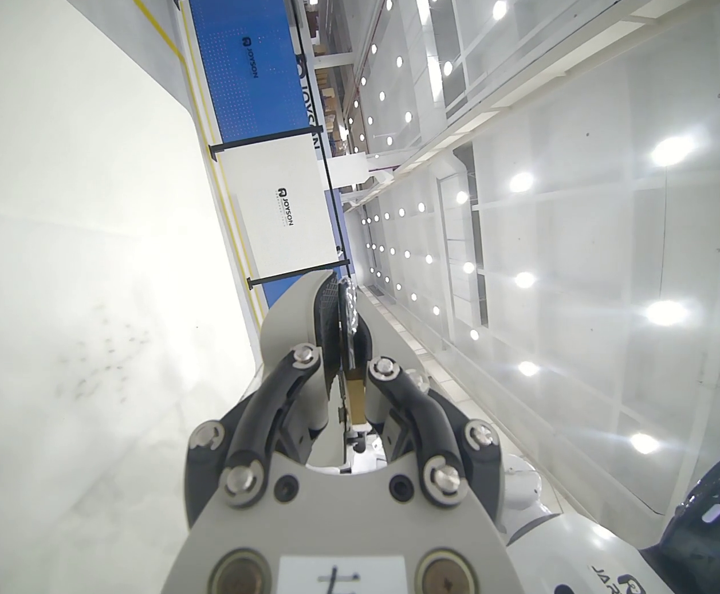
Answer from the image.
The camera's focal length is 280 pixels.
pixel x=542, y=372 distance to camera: 4.45 metres.
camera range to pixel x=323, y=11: 5.86 metres.
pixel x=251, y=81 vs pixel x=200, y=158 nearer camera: Pixel x=200, y=158.
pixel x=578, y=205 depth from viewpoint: 3.45 metres.
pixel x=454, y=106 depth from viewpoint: 4.58 metres.
